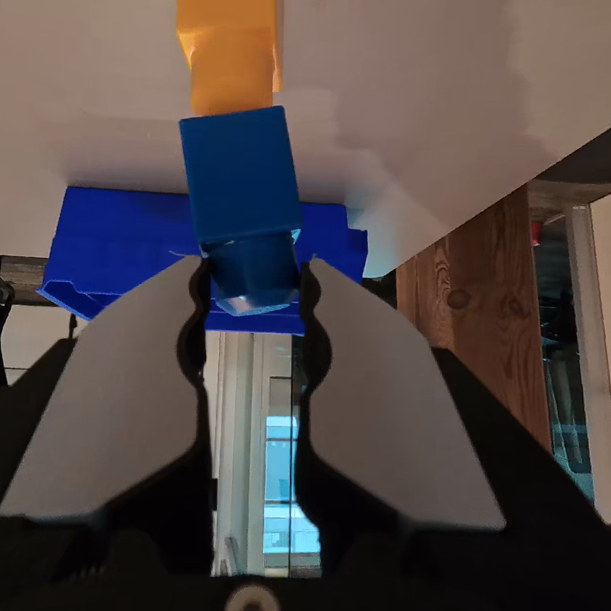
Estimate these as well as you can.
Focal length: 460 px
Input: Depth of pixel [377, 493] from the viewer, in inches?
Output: Its depth is about 2.7 inches.
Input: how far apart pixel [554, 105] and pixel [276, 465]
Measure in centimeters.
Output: 463.4 centimeters or so.
